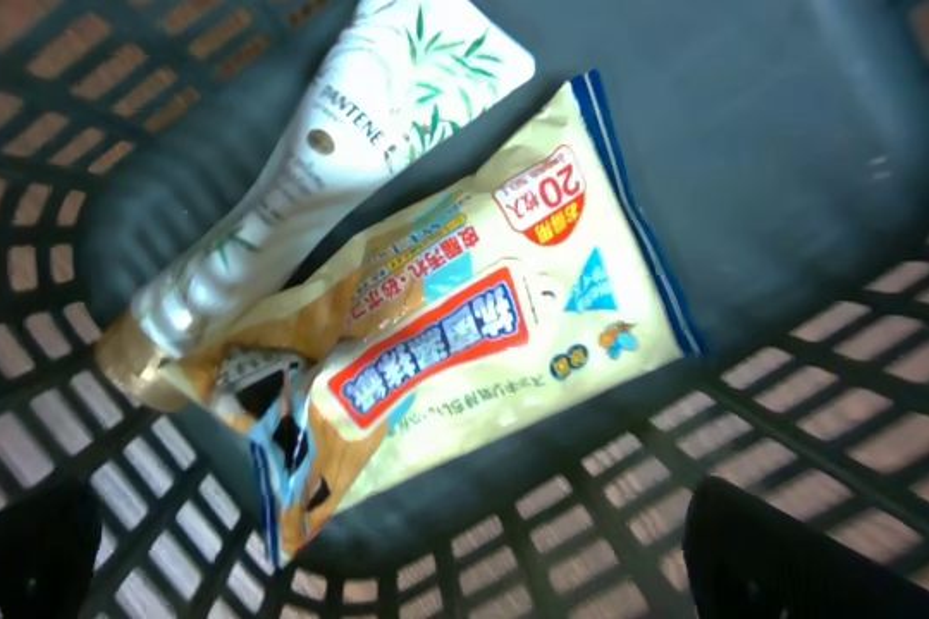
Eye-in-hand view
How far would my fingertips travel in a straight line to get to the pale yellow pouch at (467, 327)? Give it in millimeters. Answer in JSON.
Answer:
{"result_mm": 150}
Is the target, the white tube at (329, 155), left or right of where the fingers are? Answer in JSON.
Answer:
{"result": "left"}
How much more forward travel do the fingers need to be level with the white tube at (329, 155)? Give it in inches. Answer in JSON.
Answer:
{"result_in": 5.7}
